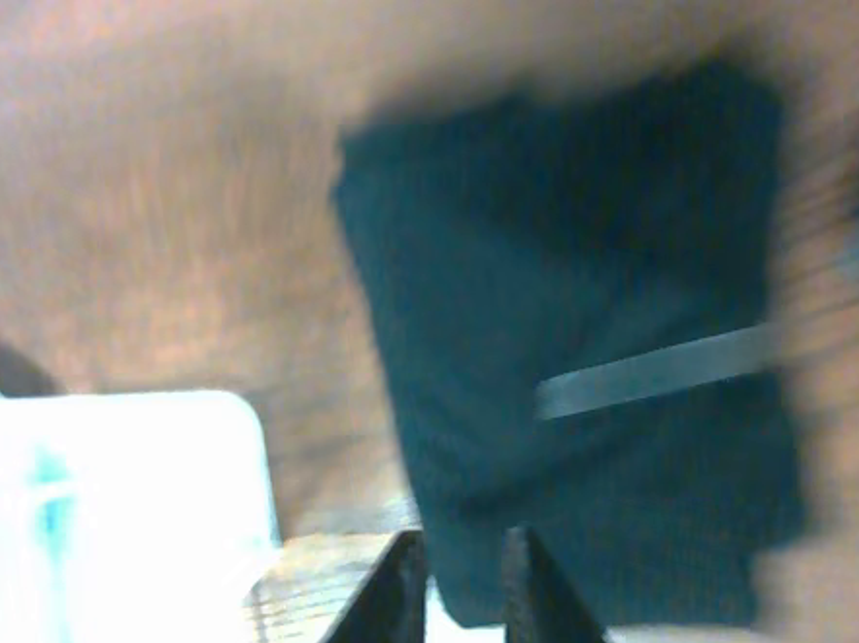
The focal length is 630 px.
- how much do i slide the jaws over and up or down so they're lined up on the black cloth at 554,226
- right by 32 millimeters, up by 15 millimeters
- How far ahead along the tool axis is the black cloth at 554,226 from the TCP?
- 160 millimeters
